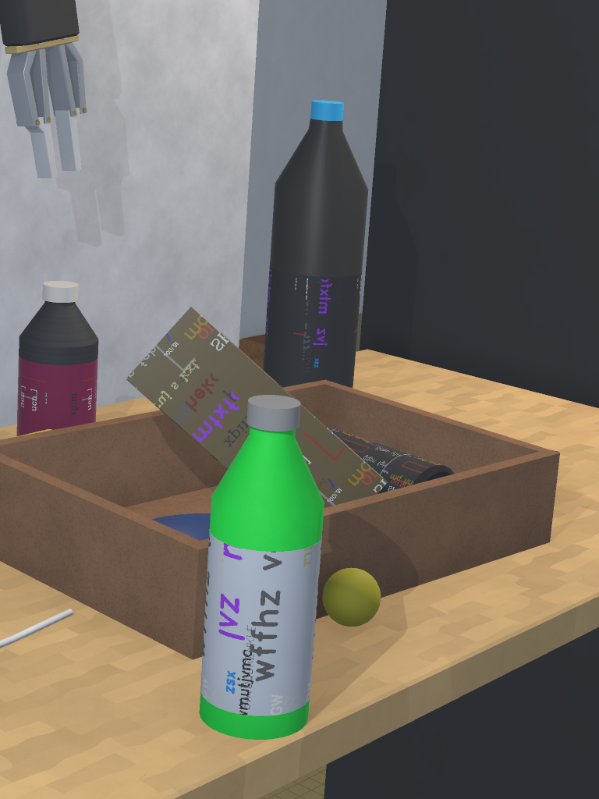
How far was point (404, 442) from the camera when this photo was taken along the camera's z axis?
4.552 ft

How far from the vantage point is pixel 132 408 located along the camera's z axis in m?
1.603

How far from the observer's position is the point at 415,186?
183.7 centimetres

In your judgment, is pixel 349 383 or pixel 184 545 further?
pixel 349 383

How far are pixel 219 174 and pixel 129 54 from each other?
0.213m

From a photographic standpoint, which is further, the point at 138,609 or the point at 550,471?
the point at 550,471

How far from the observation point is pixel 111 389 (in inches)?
75.75

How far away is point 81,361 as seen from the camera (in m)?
1.384

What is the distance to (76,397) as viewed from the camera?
1.390 meters

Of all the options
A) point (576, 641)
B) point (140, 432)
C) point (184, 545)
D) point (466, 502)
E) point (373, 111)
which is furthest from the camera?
point (373, 111)

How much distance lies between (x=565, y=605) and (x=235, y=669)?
0.334 meters

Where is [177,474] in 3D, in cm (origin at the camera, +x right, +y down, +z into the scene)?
(-10.1, 6.1, 134.2)

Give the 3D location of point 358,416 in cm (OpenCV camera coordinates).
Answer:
(5.1, 1.5, 142.2)

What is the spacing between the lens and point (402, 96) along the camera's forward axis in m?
1.829

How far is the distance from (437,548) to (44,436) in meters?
0.308

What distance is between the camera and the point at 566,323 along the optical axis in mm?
1735

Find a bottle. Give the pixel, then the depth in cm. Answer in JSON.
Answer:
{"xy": [316, 257], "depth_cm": 150.3}

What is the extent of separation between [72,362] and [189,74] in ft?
2.087
